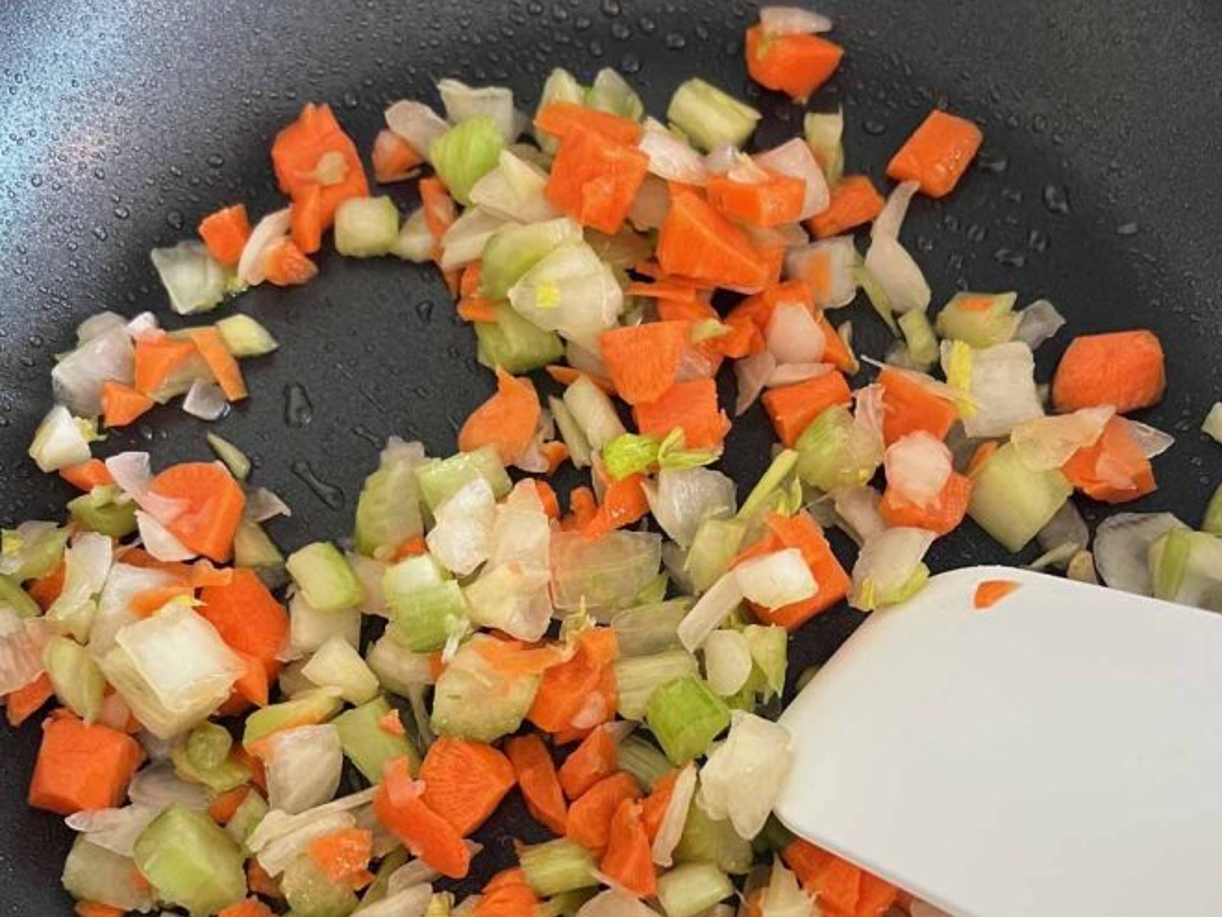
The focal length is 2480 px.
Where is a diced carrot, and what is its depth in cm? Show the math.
Position in the image: (319, 162)
Edges: (302, 110), (334, 217)
Apparent span = sqrt((334 - 302)**2 + (217 - 110)**2) = 112 px
Actual span ~ 2.0 cm
Distance = focal length * actual span / apparent span = 2480 * 2.0 / 112 = 44.3 cm
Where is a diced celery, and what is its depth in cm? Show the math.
Position in the image: (189, 862)
Edges: (150, 825), (237, 903)
Apparent span = sqrt((237 - 150)**2 + (903 - 825)**2) = 117 px
Actual span ~ 1.8 cm
Distance = focal length * actual span / apparent span = 2480 * 1.8 / 117 = 38.2 cm
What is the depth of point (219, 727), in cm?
40.8
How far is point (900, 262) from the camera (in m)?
0.441
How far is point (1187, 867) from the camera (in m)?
0.359
